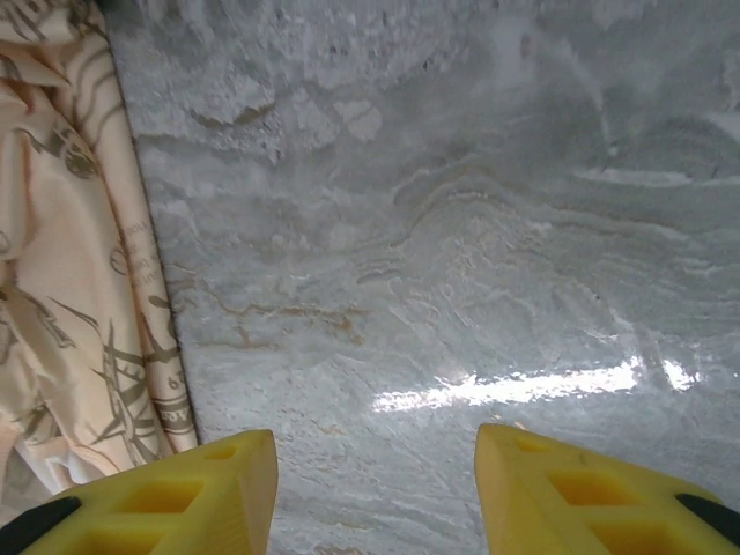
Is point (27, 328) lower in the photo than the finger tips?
No
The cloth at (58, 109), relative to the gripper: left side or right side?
Left
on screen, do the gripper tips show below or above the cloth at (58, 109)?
Below
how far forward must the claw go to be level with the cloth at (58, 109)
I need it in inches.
Approximately 5.3 in
